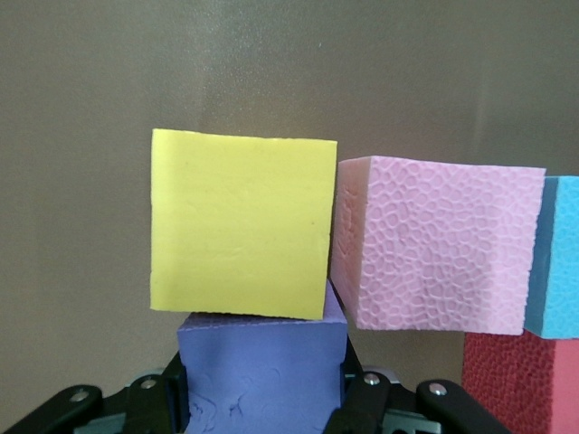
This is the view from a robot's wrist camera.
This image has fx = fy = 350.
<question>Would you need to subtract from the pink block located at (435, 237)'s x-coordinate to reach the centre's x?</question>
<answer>yes</answer>
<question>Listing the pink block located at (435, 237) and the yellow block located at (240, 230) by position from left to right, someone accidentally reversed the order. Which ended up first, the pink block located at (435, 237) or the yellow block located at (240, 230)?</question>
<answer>the pink block</answer>
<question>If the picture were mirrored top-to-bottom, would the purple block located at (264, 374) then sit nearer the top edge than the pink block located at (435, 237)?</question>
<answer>yes</answer>
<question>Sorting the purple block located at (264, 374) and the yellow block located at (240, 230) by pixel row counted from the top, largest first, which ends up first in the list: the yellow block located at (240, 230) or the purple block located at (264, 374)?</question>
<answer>the purple block</answer>
